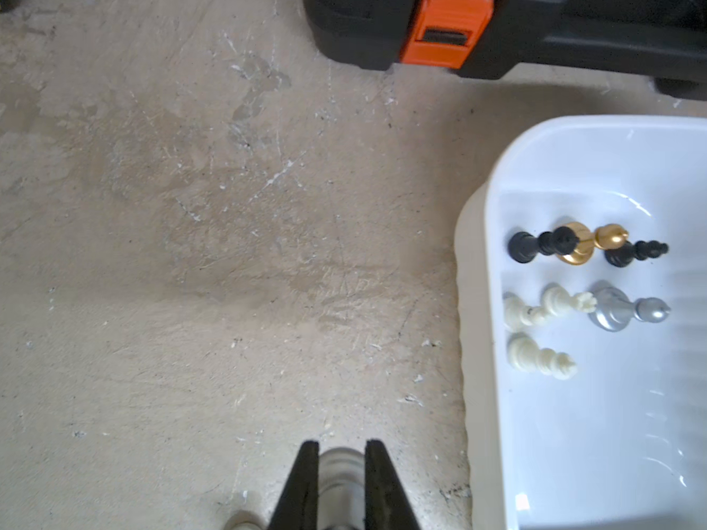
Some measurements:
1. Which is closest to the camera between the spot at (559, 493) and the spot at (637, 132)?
The spot at (637, 132).
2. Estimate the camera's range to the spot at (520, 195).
229 mm.
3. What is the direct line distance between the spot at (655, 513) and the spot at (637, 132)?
213 mm.
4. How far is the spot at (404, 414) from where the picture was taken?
213 mm.
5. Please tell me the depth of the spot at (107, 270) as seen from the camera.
200 mm.
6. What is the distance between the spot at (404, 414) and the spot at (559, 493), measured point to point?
104 mm.
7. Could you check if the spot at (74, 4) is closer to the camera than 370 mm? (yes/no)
Yes.
